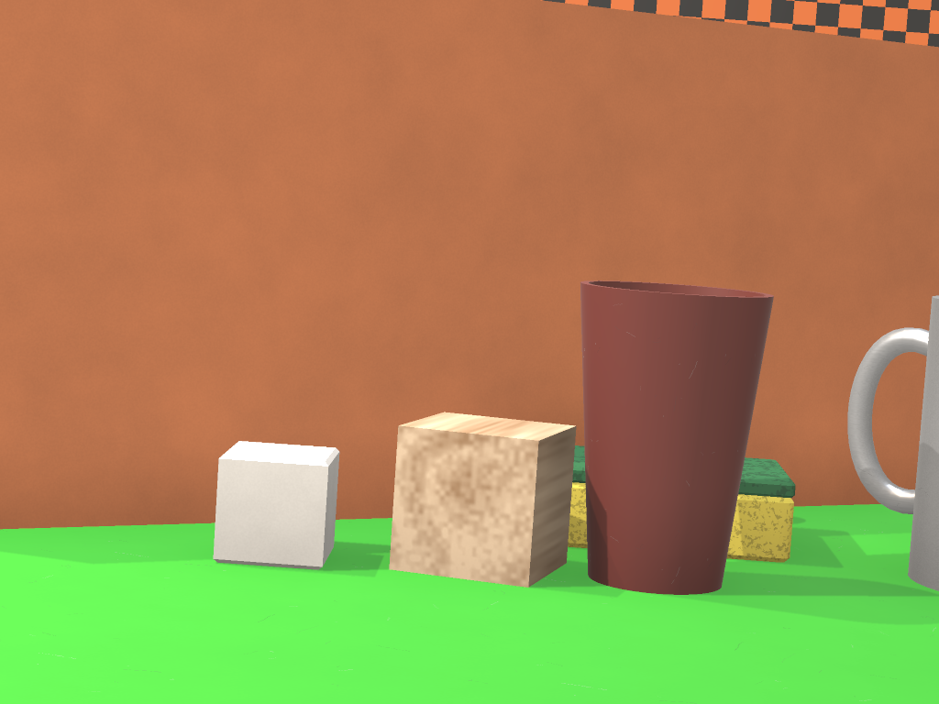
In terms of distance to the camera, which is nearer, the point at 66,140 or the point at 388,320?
the point at 66,140

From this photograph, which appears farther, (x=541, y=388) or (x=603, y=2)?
(x=603, y=2)

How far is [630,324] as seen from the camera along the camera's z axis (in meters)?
0.703

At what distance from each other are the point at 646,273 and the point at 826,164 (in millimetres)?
110

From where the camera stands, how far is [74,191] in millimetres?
755

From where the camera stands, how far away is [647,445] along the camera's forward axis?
2.321 ft

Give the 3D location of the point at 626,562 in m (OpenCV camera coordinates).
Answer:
(0.056, 0.076, 0.718)

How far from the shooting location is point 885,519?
3.016 feet

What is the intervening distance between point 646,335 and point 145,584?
0.193m

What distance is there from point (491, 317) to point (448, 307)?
0.84 inches

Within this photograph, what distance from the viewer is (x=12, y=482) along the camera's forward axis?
75.5 cm

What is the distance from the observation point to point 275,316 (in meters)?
0.800

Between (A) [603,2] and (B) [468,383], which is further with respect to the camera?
(A) [603,2]

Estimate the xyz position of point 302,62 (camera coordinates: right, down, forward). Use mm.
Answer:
(-66, -115, 794)

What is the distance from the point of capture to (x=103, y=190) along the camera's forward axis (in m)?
0.760

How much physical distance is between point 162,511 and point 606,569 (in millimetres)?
182

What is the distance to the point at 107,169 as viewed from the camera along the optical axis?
760 millimetres
